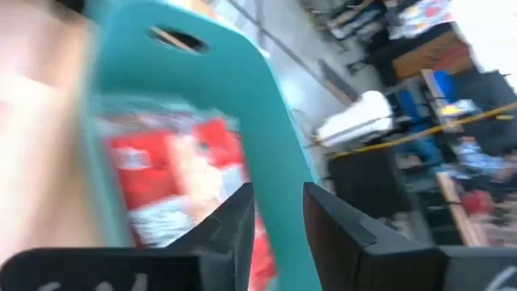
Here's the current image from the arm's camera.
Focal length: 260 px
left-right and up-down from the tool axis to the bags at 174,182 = 7.4 cm left, then 4.1 cm down.
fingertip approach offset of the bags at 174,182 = 8.3 cm.
